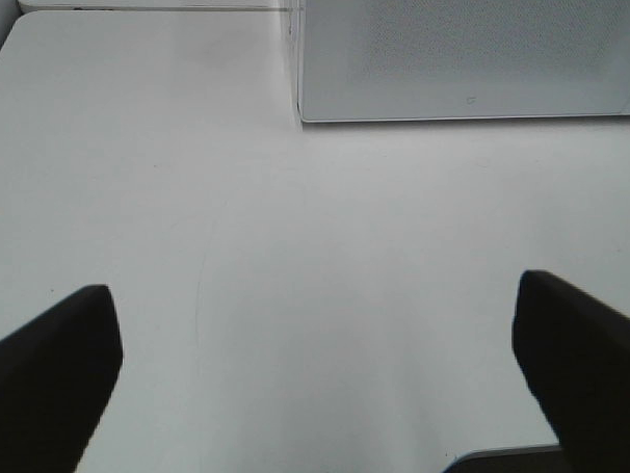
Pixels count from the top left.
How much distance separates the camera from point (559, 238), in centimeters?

46.1 centimeters

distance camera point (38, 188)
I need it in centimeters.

47.1 centimeters

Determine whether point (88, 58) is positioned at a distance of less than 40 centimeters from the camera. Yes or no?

No

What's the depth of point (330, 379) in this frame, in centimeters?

37.3 centimeters

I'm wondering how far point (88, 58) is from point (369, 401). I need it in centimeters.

49.9 centimeters

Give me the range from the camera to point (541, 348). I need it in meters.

0.114 meters

